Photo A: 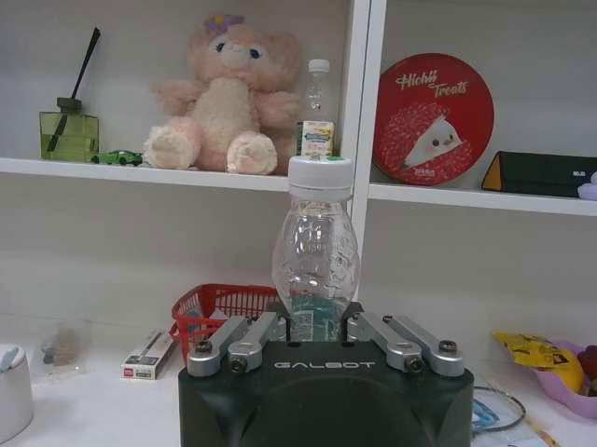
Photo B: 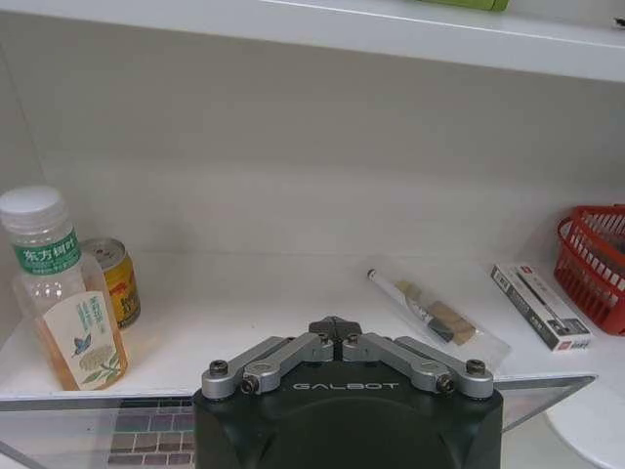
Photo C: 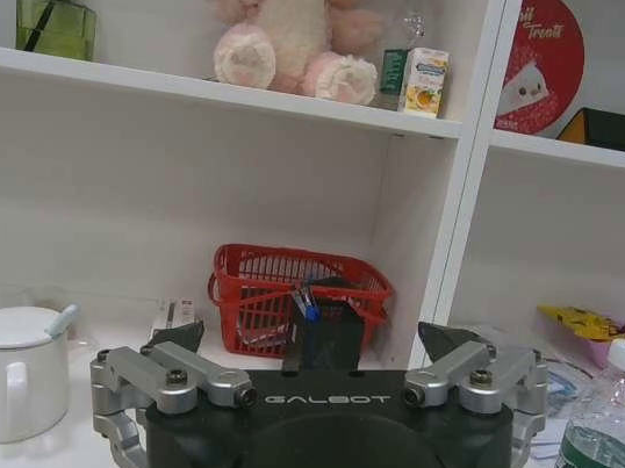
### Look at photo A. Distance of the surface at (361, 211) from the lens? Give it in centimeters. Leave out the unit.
47.1

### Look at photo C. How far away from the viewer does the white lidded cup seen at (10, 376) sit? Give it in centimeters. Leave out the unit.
36.5

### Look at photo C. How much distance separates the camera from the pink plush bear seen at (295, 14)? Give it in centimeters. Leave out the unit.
57.0

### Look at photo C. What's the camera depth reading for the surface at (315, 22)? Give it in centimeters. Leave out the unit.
58.1

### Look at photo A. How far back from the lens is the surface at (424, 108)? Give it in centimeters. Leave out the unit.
60.5

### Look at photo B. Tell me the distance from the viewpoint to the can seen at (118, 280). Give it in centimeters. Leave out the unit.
37.4

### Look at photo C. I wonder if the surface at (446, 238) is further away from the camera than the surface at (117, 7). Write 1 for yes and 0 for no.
0

